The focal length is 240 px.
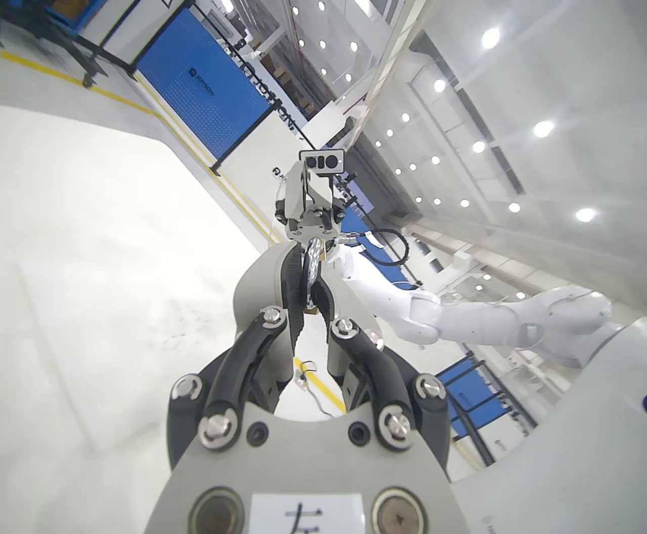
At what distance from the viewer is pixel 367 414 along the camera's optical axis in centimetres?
6.4

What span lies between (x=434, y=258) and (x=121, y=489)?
24.022 feet

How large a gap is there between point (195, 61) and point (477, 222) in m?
6.874

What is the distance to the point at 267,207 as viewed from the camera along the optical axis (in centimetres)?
301.5

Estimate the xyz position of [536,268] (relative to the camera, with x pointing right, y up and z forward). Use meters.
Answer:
(5.220, -0.031, 5.433)

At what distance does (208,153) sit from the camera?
8.986ft

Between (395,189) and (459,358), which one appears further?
(395,189)

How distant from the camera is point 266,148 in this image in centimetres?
272.7

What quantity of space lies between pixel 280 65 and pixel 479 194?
627.8 cm

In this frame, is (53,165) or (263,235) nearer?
(53,165)

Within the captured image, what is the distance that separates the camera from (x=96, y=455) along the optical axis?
180mm

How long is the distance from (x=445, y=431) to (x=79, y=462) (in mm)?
266

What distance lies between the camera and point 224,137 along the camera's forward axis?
2666mm

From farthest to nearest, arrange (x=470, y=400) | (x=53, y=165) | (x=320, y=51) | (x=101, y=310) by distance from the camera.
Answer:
(x=320, y=51), (x=470, y=400), (x=53, y=165), (x=101, y=310)

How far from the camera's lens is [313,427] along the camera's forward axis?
0.202 ft

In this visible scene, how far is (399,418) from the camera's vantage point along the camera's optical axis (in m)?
0.061

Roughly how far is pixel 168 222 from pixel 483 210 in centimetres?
697.2

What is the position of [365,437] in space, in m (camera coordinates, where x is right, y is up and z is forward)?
(0.013, -0.044, 0.061)

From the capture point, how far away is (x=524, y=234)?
5282 millimetres

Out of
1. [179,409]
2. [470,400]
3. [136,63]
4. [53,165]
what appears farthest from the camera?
[470,400]

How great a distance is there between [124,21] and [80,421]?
319.5cm

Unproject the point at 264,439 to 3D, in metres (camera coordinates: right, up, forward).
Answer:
(-0.013, -0.045, 0.062)
